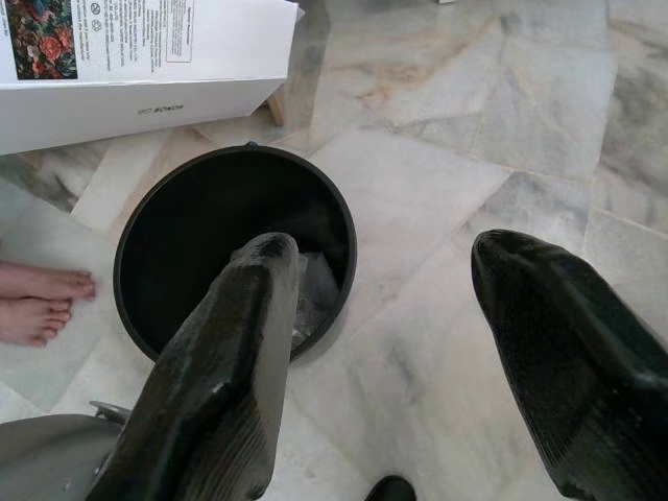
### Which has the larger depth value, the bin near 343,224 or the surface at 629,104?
The surface at 629,104.

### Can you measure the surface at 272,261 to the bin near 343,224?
About 42.4 cm.

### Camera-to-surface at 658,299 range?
About 66.3 cm.

